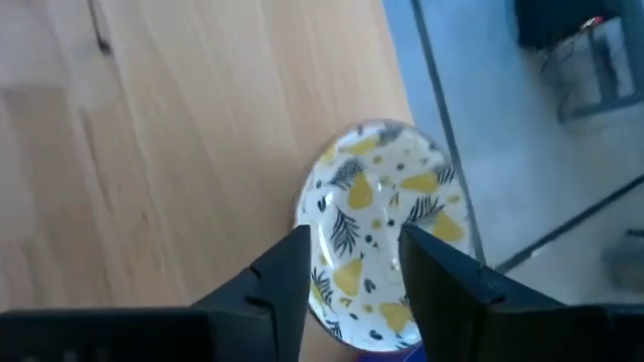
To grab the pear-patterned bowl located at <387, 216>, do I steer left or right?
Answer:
right
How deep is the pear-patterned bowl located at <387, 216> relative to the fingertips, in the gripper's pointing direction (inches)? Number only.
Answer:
4.2
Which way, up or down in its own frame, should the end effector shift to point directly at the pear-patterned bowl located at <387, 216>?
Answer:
down
